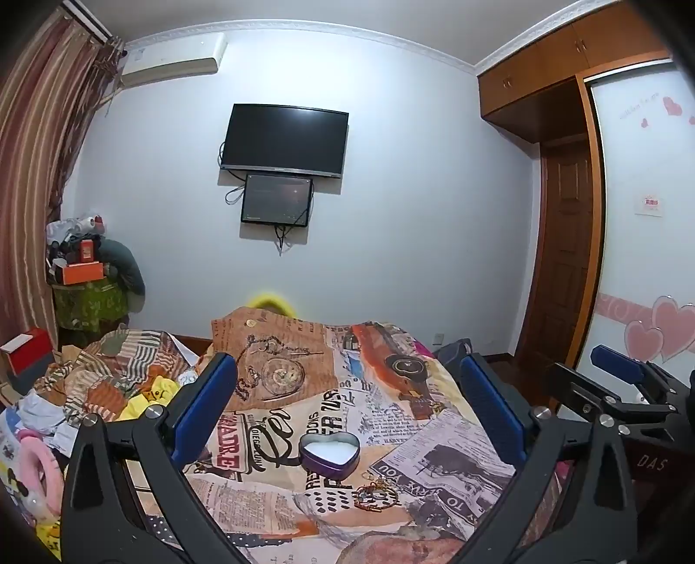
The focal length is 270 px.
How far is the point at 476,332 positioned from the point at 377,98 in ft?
6.363

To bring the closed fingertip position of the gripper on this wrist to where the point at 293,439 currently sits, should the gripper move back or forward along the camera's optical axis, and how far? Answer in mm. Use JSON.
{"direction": "forward", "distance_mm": 294}

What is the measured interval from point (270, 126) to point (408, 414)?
157.5 cm

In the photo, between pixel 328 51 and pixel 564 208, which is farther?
pixel 564 208

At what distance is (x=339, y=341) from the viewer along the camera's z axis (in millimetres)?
1002

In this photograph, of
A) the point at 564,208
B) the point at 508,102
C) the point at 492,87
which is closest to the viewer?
the point at 508,102

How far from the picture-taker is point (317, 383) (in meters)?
0.688

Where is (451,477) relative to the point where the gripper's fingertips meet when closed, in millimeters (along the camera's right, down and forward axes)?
(160, 272, 174)

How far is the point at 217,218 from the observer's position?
4.765 feet

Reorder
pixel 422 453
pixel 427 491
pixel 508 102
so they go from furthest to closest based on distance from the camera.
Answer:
pixel 508 102 > pixel 422 453 > pixel 427 491

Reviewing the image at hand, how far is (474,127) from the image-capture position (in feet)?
5.470

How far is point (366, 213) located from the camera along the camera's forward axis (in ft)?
5.358

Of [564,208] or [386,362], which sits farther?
[564,208]

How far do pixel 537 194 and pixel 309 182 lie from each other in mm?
1935

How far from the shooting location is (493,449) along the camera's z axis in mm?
373

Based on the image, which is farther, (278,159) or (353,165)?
(353,165)

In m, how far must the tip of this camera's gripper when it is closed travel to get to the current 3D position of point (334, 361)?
0.690

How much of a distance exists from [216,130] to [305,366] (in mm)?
1507

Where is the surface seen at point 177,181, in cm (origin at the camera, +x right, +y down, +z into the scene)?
(-107.6, -61.5, 134.9)

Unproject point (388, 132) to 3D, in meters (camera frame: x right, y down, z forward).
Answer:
(0.263, -0.973, 1.562)

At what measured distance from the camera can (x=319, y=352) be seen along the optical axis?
833 millimetres

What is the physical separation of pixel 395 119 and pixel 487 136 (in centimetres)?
81.1

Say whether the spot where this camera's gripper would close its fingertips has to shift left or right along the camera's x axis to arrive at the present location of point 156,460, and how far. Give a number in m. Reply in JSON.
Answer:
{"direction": "left", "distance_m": 0.052}

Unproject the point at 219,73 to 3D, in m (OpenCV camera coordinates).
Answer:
(-0.882, -1.405, 1.252)

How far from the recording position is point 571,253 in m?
1.488

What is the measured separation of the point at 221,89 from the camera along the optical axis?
1286 mm

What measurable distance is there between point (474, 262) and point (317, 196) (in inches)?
48.56
